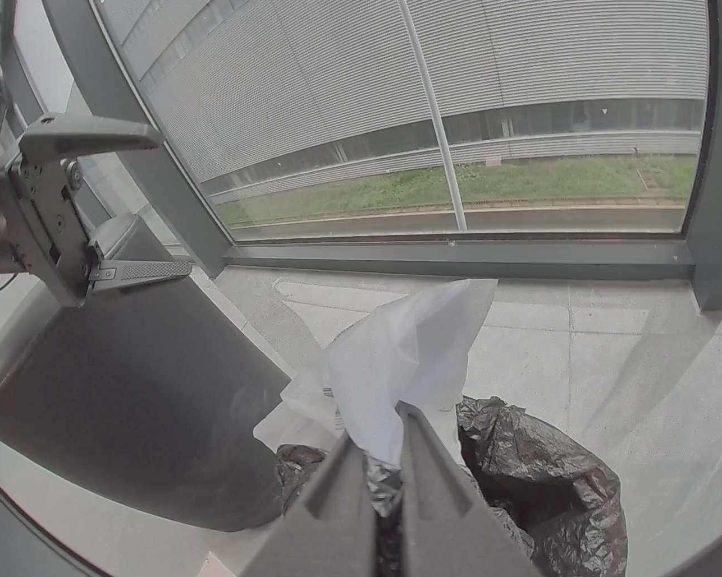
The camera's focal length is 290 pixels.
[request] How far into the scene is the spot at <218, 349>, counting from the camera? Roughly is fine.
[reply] roughly 14 in
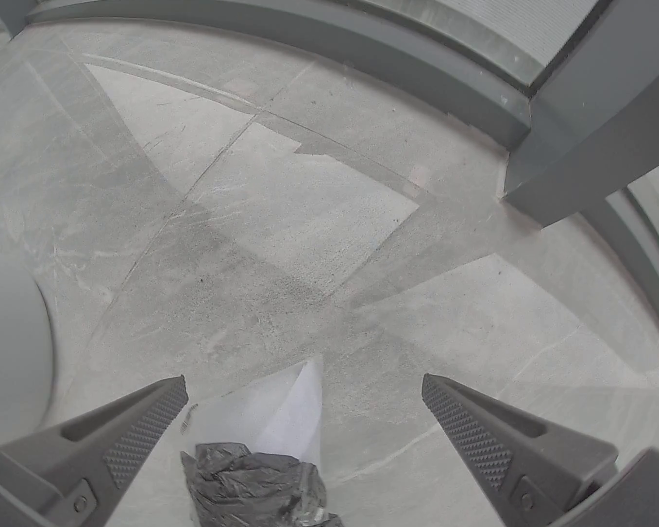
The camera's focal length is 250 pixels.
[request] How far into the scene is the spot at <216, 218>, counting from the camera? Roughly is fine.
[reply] roughly 7 in
